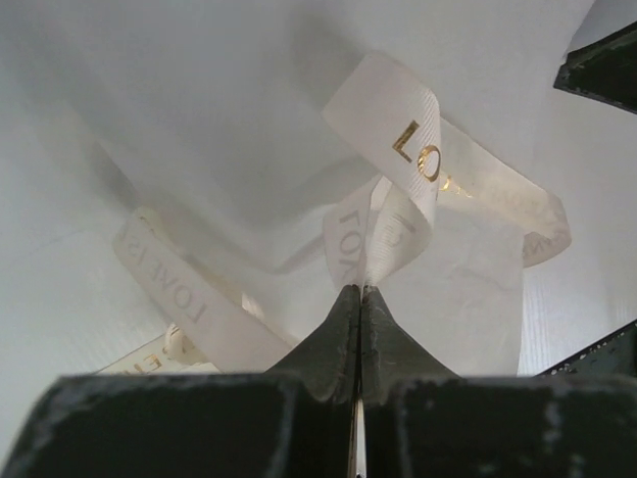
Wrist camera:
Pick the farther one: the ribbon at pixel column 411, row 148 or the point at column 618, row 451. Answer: the ribbon at pixel column 411, row 148
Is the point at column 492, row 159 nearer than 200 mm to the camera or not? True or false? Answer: false
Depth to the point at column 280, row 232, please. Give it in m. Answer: 0.266 m
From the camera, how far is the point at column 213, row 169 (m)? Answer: 0.245 m
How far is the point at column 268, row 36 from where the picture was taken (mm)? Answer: 231 mm
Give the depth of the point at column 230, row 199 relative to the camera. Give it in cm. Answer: 25.3 cm
